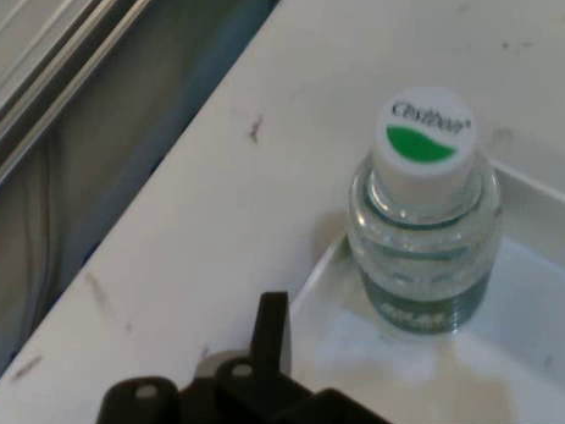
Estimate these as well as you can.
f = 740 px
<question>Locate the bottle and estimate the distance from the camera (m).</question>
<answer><426, 215>, 0.24 m</answer>
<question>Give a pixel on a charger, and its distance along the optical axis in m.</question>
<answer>I can't answer that: there isn't a charger in the photo.</answer>
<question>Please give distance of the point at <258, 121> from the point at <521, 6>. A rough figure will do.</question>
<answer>Looks like 0.18 m.</answer>
